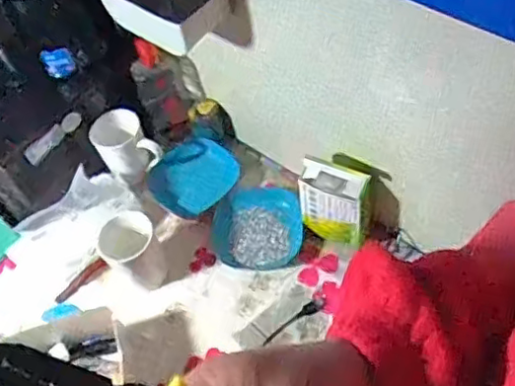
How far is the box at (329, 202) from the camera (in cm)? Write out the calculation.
Edges: (333, 163), (334, 243)
Physical span ≈ 12.1 cm
Apparent span = √((334 − 333)² + (243 − 163)²) = 80 px
Focal length ≈ 620 px
Distance = focal length × physical span / apparent span = 620 × 12.1 / 80 = 93.8 cm
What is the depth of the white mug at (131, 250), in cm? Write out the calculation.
Edges: (140, 212), (141, 287)
Physical span ≈ 11.4 cm
Apparent span = √((141 − 140)² + (287 − 212)²) = 75 px
Distance = focal length × physical span / apparent span = 620 × 11.4 / 75 = 94.2 cm
